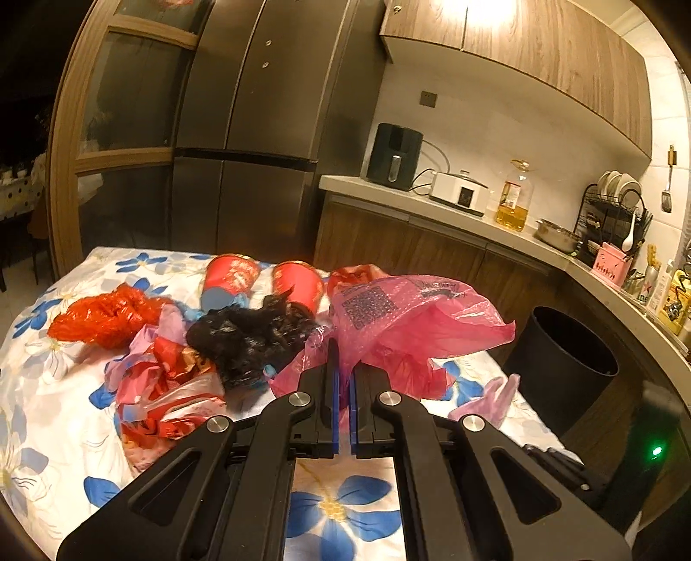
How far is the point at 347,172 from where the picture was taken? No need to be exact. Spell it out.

one hundred sixteen centimetres

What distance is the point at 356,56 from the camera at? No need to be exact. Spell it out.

seventy-five centimetres

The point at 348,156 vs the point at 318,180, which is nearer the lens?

the point at 318,180

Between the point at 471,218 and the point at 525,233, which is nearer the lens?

the point at 471,218

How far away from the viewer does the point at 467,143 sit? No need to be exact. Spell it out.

one hundred sixteen centimetres

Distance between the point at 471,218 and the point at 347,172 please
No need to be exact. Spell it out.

sixty-two centimetres

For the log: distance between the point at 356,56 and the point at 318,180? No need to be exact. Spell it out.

fifty-four centimetres

